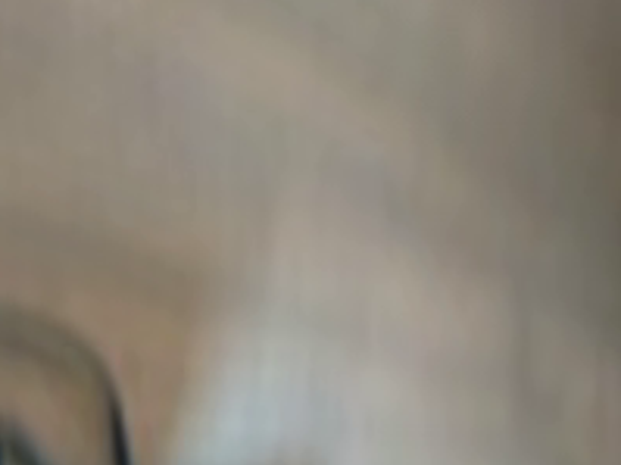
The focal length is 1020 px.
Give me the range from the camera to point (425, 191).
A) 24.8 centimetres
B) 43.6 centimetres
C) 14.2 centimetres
B
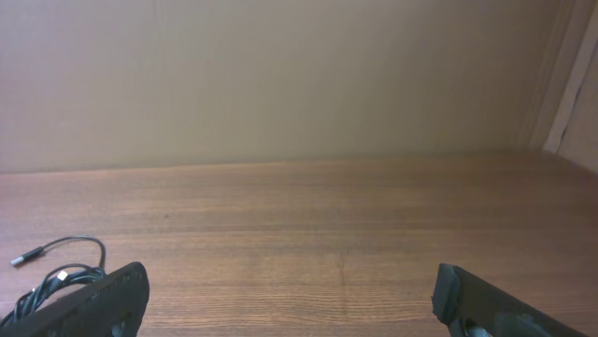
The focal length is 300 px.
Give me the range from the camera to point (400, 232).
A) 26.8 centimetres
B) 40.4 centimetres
B
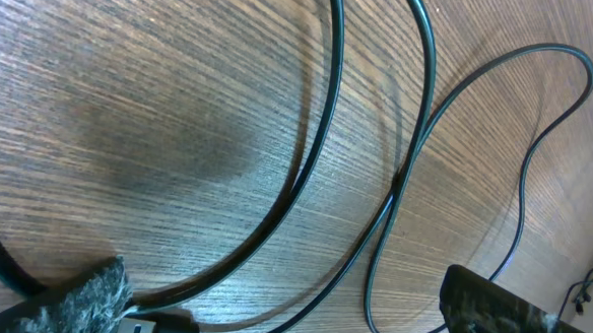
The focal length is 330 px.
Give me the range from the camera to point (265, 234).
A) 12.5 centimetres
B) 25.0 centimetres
A
